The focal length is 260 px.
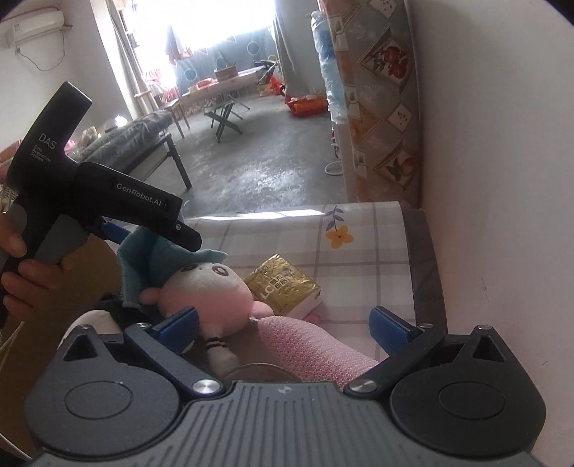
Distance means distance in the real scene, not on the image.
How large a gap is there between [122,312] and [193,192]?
1.41 meters

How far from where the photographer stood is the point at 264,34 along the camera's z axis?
279.5 centimetres

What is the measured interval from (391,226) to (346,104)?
491mm

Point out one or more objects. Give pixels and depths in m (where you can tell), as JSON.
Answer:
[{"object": "dark-haired doll", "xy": [108, 320], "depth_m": 0.197}, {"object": "pink plush doll", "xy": [212, 291], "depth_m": 0.234}, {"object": "pink knitted cloth", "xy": [316, 352]}, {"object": "gold packet", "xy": [283, 287], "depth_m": 0.268}, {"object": "folding stool", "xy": [226, 118]}]

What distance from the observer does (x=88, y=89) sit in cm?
221.7

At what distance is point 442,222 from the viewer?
0.56 m

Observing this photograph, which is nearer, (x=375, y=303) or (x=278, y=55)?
(x=375, y=303)

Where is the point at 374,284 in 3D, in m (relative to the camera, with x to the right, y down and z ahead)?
(0.094, 0.043, 0.273)

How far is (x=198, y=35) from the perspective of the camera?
108.58 inches

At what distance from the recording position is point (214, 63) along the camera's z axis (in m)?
3.09

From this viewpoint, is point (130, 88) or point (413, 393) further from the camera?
point (130, 88)

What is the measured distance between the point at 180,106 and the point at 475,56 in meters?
2.71

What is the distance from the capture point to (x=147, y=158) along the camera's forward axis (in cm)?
122.2

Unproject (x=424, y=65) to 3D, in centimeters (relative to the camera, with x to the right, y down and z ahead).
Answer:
(32.2, -41.4, 45.9)

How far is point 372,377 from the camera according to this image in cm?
6.1

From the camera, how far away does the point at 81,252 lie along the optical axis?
309 millimetres

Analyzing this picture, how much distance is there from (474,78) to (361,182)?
525 mm
